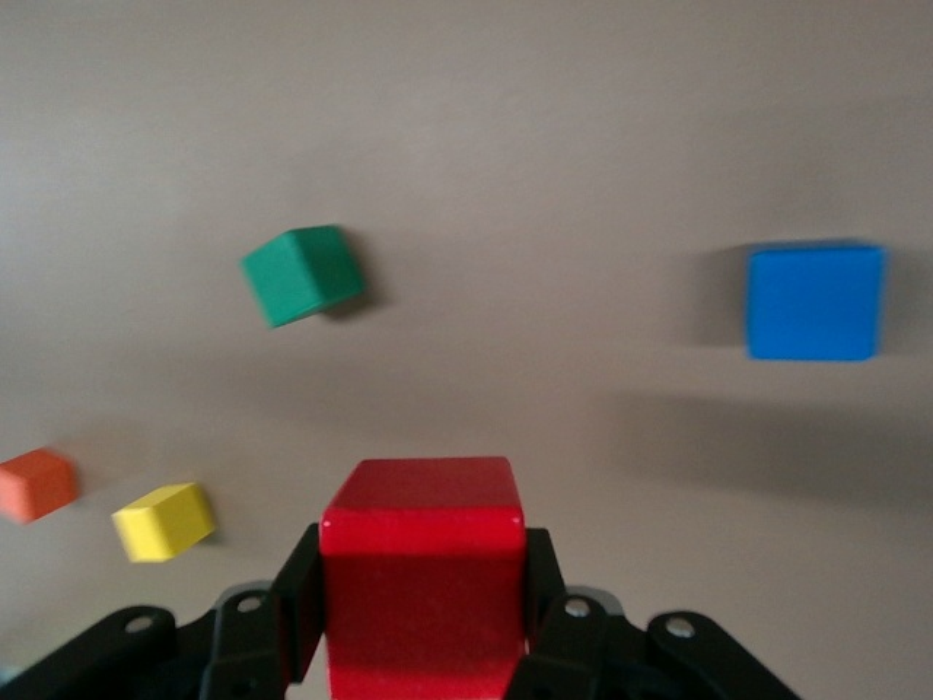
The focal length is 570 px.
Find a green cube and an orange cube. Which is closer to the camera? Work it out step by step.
Green cube: pixel (302, 274), depth ≈ 34.6 cm
Orange cube: pixel (38, 484), depth ≈ 56.2 cm
Compare the depths: 34.6 < 56.2
Answer: green cube
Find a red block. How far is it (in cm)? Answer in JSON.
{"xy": [423, 569], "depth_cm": 13.7}
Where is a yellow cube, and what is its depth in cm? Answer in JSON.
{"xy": [165, 521], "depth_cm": 49.1}
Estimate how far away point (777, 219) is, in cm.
28.4
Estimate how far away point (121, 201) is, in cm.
46.1
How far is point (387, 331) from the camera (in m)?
0.39
